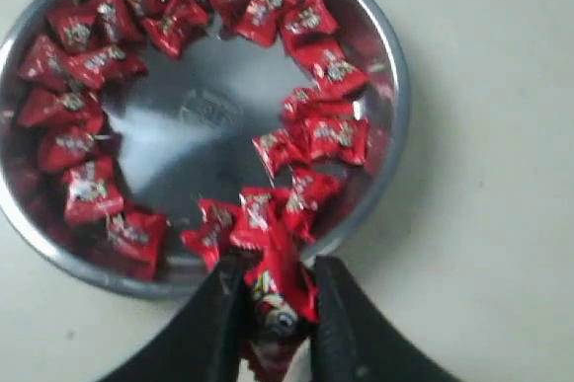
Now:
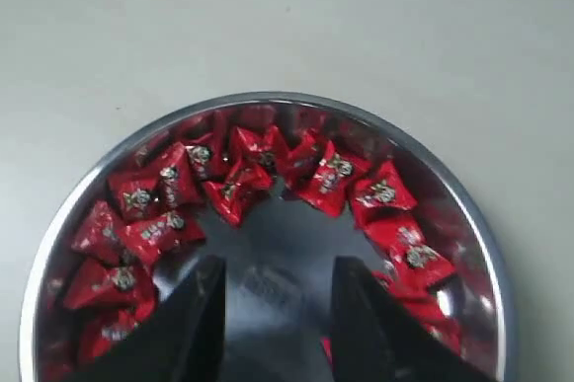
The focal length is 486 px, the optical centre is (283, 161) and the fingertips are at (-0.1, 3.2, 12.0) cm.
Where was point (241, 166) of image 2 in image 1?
[176, 2]
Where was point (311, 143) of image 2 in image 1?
out of view
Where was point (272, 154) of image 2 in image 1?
out of view
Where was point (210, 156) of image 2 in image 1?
out of view
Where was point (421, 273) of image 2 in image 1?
[339, 84]
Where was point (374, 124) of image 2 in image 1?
out of view
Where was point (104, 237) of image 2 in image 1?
[49, 67]
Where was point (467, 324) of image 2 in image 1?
[374, 120]
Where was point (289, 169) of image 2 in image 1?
[223, 3]
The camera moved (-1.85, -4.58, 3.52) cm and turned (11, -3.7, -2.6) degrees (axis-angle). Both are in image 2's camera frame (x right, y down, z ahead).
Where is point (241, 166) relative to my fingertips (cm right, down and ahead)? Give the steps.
Same point in image 1: (176, 2)
Lens distortion: small
Without the rotation = (176, 2) rotated by (-11, 3.7, 2.6) degrees = (217, 98)
Shift in y = 98 − 166 = -68 px
Pixels from centre = 98 − 161 = -63 px
Depth = (focal length × move down − pixels from centre × move ahead) / shift = (486 × (-4.58) − (-63) × 3.52) / (-68) = (-2225.88 − (-221.76)) / (-68) = -2004.12 / (-68) = 29.5 cm
Right of the camera = (x − centre x) × depth / focal length = (241 − 283) × 29.5 / 486 = -2.5 cm
Down from the camera = (y − centre y) × depth / focal length = (166 − 161) × 29.5 / 486 = 0.3 cm
From the fingertips = (right, down, depth) − fingertips = (-2.5, 0.3, 29.5) − (-0.1, 3.2, 12.0) = (-2.4, -2.9, 17.5) cm
Between the fingers? no
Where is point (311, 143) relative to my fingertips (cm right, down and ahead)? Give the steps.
Same point in image 1: out of view, so can't triangulate
Estimated depth ≈ 29.6 cm
Right of the camera = (x − centre x) × depth / focal length = (311 − 283) × 29.6 / 486 = 1.7 cm
Down from the camera = (y − centre y) × depth / focal length = (143 − 161) × 29.6 / 486 = -1.1 cm
From the fingertips = (right, down, depth) − fingertips = (1.7, -1.1, 29.6) − (-0.1, 3.2, 12.0) = (1.8, -4.3, 17.6) cm
Between the fingers? no
